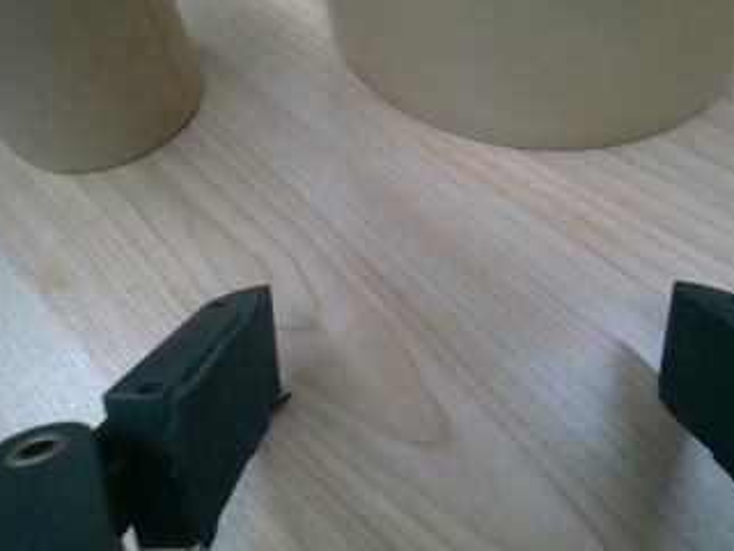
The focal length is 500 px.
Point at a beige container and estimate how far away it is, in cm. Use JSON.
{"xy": [524, 74], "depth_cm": 11.2}
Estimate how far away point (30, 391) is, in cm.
10.1
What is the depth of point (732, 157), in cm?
13.1
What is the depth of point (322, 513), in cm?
9.1
